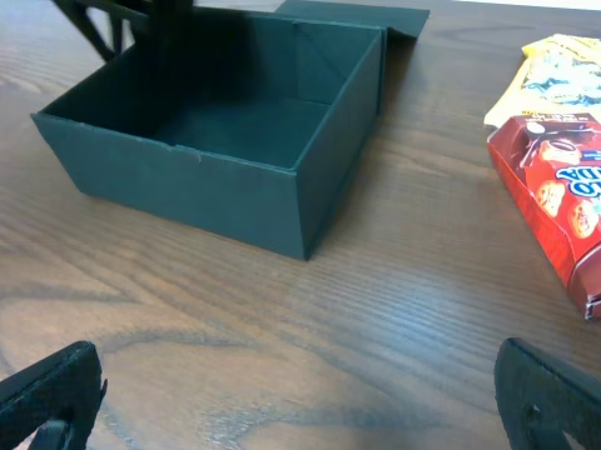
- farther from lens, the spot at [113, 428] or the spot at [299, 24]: the spot at [299, 24]
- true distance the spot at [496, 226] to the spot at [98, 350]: 27 cm
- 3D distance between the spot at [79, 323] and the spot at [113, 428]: 7 cm
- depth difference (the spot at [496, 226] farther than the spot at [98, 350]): 4 cm
